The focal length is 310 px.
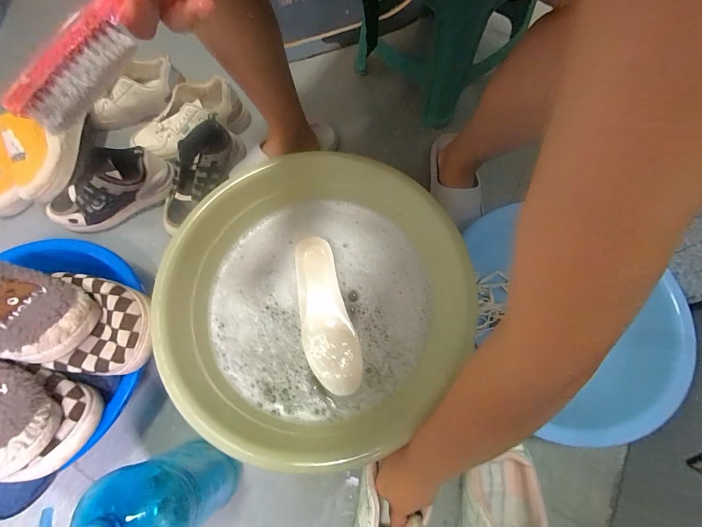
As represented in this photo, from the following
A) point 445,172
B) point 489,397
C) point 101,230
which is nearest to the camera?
point 489,397

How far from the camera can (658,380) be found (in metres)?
0.415

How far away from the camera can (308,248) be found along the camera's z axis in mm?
487

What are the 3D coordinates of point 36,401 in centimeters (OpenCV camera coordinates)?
(-36.6, 16.0, 35.8)

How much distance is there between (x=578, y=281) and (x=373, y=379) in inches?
12.41

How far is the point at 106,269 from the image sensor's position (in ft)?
1.557

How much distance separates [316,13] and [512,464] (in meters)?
1.077

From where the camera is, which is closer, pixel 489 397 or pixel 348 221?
pixel 489 397

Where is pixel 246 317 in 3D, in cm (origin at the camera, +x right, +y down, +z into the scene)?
(-15.8, 8.2, 46.3)

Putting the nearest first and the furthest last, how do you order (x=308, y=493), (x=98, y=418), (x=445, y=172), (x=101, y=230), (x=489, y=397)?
(x=489, y=397)
(x=98, y=418)
(x=308, y=493)
(x=445, y=172)
(x=101, y=230)

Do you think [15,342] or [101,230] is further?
[101,230]

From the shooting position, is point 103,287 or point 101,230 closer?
point 103,287

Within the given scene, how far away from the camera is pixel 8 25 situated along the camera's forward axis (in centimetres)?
81.8

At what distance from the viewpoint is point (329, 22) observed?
0.830 m

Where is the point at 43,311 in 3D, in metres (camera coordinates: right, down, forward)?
(-0.375, 0.059, 0.375)

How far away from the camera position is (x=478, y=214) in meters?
0.561

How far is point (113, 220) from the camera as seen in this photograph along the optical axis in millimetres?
600

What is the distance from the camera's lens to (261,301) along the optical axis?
47.2cm

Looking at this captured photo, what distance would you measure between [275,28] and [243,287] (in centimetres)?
37.3

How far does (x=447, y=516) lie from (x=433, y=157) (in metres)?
0.603

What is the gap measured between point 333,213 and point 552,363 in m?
0.390

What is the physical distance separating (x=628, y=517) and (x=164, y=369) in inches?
24.95

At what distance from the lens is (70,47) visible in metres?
0.171
